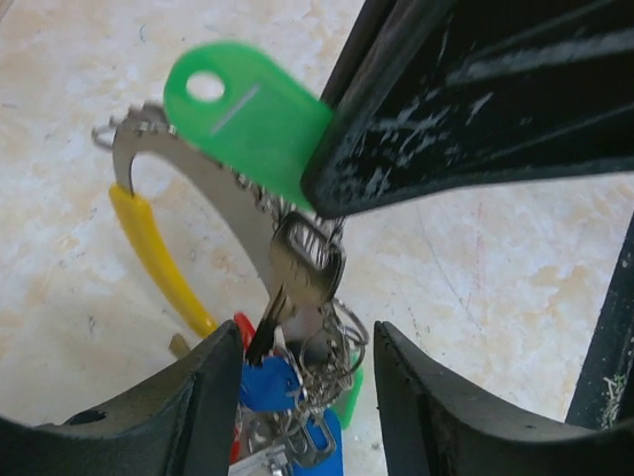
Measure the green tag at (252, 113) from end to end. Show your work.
True size ≈ 2.8 cm
Opposite edges: (172, 67), (313, 149)
Apparent size = √((313 − 172)² + (149 − 67)²) = 163 px
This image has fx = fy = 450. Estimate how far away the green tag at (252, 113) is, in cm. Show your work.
Distance from the camera = focal length × true size / apparent size = 450 × 2.8 / 163 = 7.7 cm
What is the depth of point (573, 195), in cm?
34.1
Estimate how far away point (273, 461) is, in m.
0.199
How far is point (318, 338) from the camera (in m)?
0.135
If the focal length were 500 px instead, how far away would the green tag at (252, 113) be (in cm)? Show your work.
Distance from the camera = focal length × true size / apparent size = 500 × 2.8 / 163 = 8.6 cm
